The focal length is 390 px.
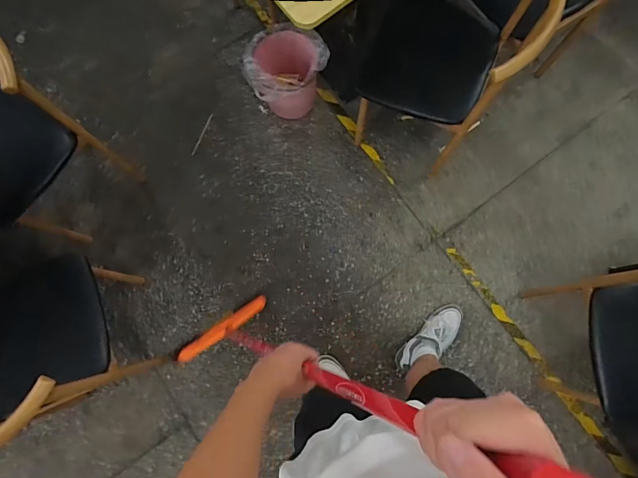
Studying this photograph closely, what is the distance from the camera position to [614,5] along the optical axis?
1.539 metres

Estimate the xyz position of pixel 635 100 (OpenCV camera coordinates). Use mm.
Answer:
(1228, -540, 1528)

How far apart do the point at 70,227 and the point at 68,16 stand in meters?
0.907

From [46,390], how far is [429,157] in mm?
1312

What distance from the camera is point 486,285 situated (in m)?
1.361

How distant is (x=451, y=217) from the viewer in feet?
4.658

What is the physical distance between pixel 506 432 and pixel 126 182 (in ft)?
4.815

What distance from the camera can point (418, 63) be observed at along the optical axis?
110.8 cm

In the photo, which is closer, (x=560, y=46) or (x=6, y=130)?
(x=6, y=130)

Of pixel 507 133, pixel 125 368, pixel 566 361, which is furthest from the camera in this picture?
pixel 507 133

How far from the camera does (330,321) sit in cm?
134.4

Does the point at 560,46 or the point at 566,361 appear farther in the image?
the point at 560,46

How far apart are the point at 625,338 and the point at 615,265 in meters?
0.286

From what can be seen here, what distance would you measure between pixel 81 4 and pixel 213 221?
1.114 m

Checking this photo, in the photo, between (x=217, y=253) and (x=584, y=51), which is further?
(x=584, y=51)

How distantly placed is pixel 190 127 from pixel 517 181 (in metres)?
1.240

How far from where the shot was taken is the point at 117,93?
5.188 feet

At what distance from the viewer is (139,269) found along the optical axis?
4.447 feet

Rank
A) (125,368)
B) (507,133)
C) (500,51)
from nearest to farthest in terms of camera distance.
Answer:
(125,368), (500,51), (507,133)

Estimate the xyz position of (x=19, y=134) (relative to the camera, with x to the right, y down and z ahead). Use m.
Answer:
(-0.891, -0.310, 1.170)

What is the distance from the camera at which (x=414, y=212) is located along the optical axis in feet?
4.708

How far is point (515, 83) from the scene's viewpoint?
1.531 m

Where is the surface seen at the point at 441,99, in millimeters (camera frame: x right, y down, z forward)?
(346, -395, 1113)
